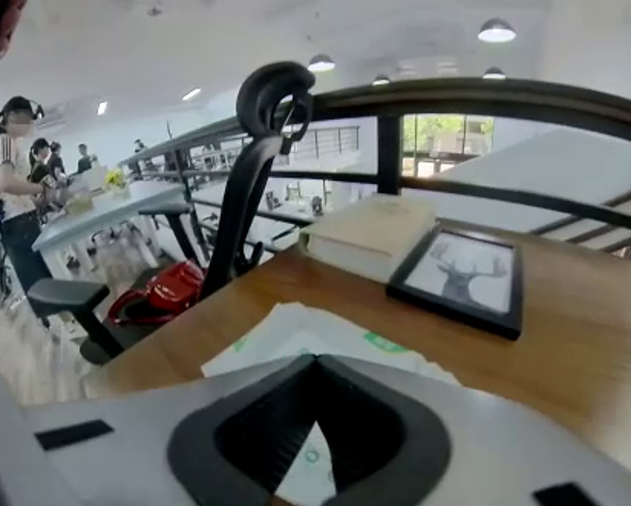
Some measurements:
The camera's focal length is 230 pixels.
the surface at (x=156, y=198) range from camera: 1018 mm.
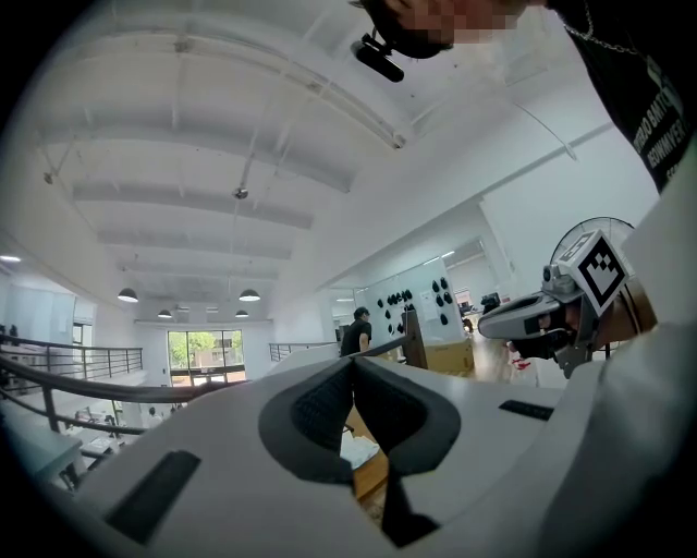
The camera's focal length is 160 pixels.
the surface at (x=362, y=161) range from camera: 2356 mm.
